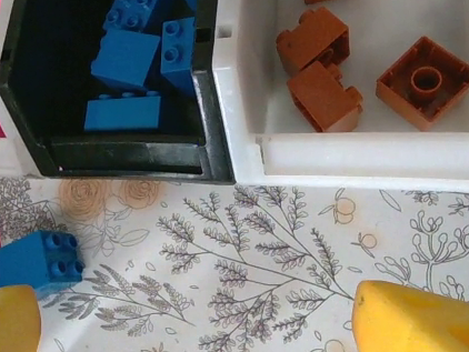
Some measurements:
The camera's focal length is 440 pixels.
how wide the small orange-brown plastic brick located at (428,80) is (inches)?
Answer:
About 1.3 in, judging by the image.
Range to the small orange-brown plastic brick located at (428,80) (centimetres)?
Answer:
Estimated at 20.8 cm.
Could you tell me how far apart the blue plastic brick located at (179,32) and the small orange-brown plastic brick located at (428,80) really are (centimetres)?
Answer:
That's roughly 12.8 cm.
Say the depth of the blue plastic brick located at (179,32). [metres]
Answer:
It's roughly 0.237 m from the lens.
